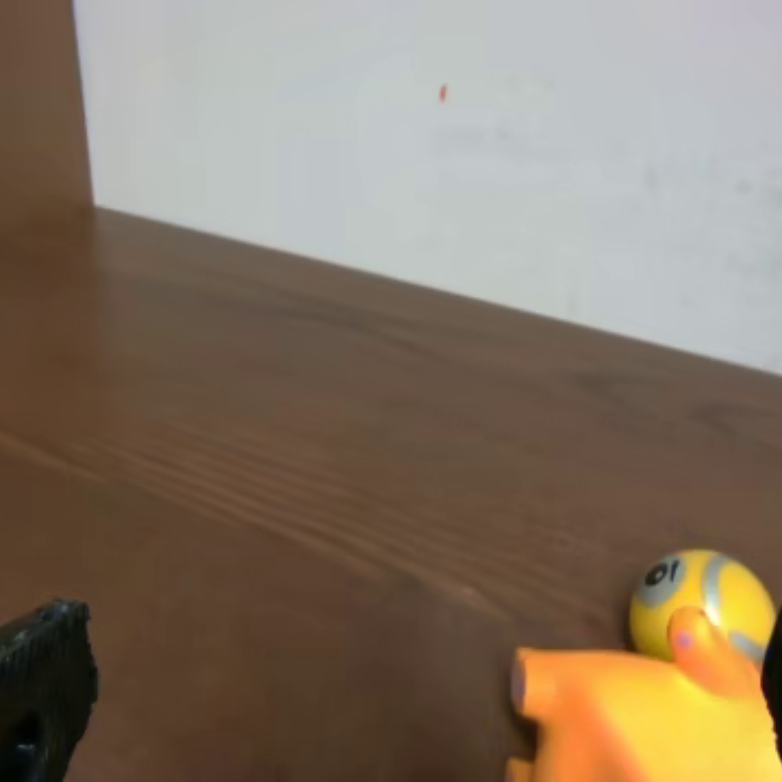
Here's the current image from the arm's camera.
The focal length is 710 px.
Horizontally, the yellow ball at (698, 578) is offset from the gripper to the right.
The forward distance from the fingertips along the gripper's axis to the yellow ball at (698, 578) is 0.150 meters.
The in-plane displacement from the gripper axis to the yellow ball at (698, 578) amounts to 0.112 meters right and 0.119 meters down.
